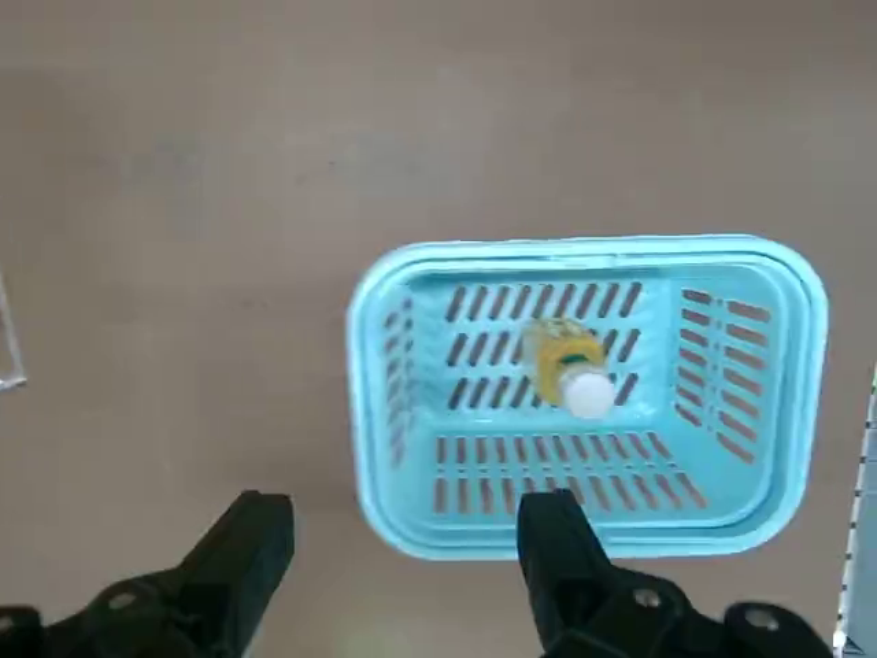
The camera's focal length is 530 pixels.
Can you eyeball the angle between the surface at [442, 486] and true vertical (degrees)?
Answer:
6
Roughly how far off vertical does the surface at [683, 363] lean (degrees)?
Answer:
6
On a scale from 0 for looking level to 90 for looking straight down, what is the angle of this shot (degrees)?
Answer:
78
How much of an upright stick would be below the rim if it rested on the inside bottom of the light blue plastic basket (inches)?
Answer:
7
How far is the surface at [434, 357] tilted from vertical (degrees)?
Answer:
85
